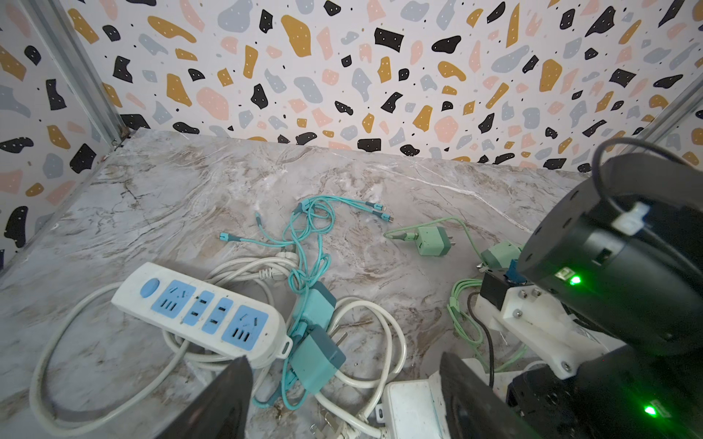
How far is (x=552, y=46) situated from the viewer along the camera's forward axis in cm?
46.1

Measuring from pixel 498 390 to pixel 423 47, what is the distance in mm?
515

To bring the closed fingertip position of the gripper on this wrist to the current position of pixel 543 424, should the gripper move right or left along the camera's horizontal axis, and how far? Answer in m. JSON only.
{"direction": "right", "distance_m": 0.118}

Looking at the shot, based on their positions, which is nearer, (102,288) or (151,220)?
(102,288)

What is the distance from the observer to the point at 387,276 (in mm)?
363

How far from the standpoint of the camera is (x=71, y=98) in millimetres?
420

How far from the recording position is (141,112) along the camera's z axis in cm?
49.8

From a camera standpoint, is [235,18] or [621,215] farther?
[235,18]

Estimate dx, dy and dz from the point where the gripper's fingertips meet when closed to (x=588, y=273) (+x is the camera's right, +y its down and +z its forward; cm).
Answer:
(10.5, -3.2, 1.2)

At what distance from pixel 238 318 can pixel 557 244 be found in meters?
0.25

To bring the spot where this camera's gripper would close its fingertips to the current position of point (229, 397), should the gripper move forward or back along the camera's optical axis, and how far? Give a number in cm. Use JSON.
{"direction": "back", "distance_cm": 1.9}

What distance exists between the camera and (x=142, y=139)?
477 mm

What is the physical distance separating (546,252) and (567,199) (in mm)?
40

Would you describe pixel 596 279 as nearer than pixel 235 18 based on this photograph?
Yes

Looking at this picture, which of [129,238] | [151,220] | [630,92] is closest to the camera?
[129,238]

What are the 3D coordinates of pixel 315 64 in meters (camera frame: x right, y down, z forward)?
(-0.059, -0.287, 0.461)

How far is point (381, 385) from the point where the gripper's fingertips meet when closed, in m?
0.21

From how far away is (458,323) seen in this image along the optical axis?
33.0cm

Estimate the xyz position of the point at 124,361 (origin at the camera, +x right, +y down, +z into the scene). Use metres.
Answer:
(-0.229, 0.129, 0.252)

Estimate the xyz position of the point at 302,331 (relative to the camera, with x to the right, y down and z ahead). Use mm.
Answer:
(-48, 104, 263)

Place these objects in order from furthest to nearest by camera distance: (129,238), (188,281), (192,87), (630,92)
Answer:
(630,92)
(192,87)
(129,238)
(188,281)

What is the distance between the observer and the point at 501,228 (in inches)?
18.37

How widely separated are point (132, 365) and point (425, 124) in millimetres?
614

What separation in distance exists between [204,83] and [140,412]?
0.49m

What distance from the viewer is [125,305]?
10.03 inches

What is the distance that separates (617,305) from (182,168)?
55.0 centimetres

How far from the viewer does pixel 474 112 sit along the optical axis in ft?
1.79
